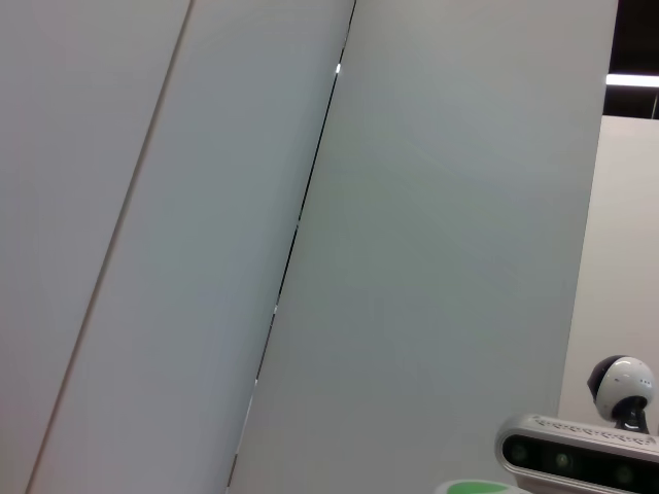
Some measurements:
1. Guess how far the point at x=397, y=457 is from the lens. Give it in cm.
80.5
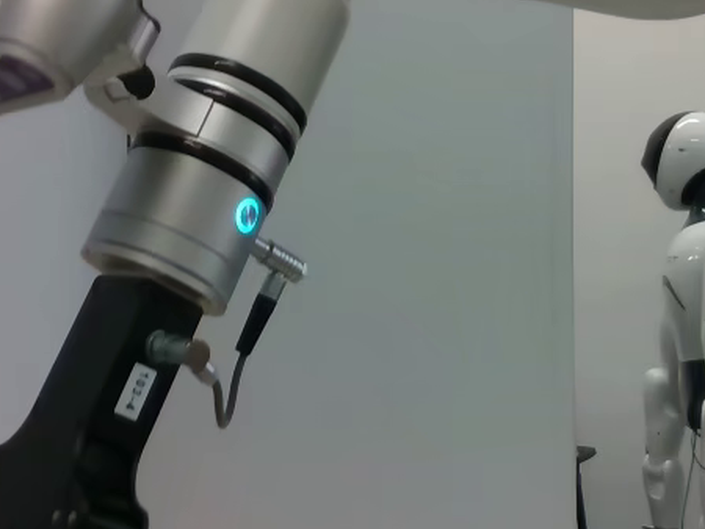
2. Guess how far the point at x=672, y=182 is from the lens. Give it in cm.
203.7
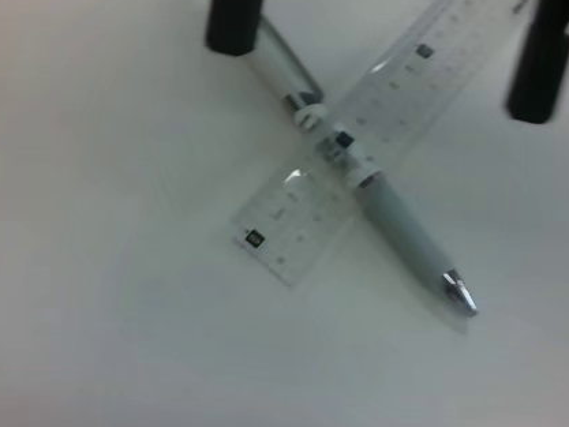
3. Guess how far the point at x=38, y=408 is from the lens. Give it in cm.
26.2
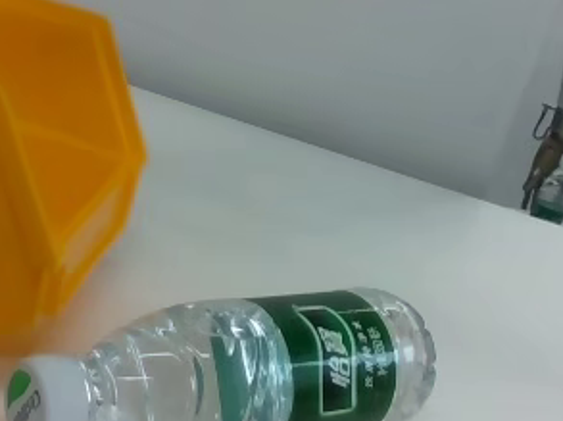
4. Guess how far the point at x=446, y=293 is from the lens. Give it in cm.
66.6
